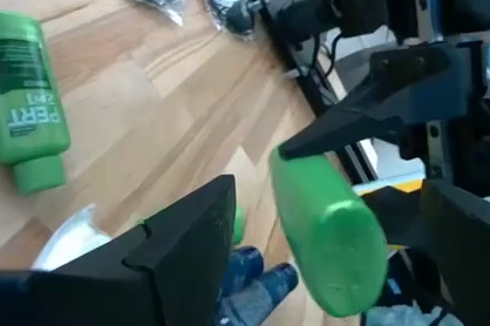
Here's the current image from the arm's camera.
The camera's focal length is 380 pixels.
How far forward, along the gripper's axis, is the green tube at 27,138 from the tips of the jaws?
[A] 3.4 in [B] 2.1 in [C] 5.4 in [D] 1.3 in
A
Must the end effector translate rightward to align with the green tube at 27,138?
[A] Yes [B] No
B
